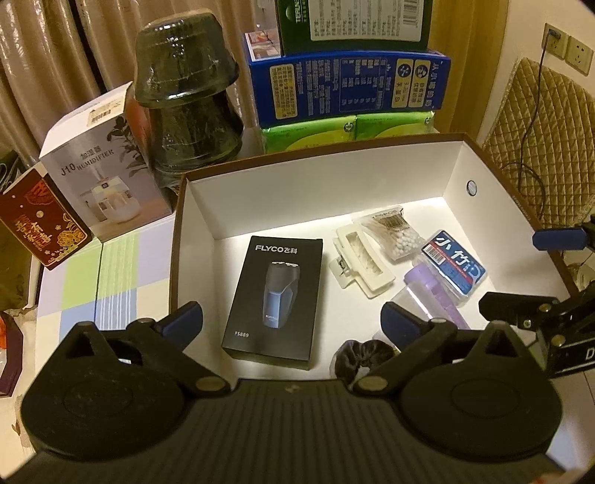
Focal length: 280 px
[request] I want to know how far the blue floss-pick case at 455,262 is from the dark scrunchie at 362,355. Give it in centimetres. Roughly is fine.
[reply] approximately 15 cm
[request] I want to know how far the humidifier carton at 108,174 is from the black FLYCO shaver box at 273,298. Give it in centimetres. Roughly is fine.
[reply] approximately 26 cm
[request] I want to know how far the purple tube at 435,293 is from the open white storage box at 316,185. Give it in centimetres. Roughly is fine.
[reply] approximately 18 cm
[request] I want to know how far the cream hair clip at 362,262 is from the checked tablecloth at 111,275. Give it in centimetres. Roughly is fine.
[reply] approximately 34 cm
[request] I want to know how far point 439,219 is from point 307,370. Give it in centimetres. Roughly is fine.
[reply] approximately 27 cm
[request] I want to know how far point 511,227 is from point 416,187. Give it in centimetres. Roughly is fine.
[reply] approximately 14 cm
